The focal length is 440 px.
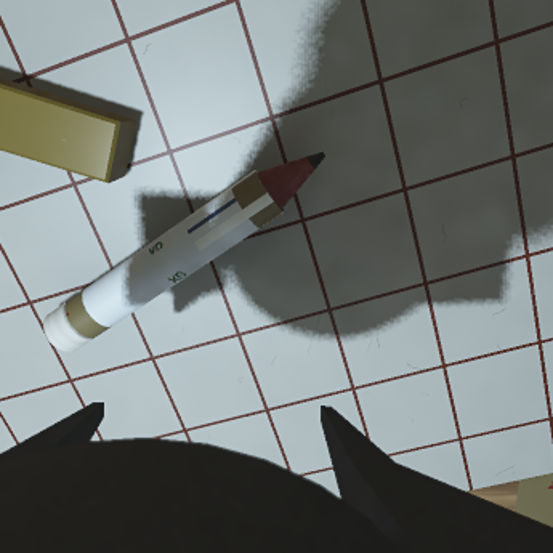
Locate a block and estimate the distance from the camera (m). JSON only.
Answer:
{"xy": [34, 124], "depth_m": 0.143}

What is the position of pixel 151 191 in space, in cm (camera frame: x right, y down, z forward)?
(-5.0, -3.4, 17.2)

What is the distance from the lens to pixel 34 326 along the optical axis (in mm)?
193

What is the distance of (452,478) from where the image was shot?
8.75 inches

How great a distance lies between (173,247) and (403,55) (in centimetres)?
10.7

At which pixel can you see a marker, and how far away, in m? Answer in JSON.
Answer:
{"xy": [177, 254], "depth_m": 0.161}

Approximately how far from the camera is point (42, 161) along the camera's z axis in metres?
0.15

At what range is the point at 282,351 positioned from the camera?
0.20 metres

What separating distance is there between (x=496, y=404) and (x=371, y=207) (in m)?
0.11

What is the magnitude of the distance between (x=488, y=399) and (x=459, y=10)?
0.16 metres

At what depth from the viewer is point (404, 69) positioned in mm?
156

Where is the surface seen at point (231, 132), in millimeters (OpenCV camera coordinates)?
(-17, -55, 164)

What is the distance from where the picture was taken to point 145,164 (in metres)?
0.17

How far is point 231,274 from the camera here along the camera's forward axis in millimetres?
184

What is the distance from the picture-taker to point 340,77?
15.7 cm
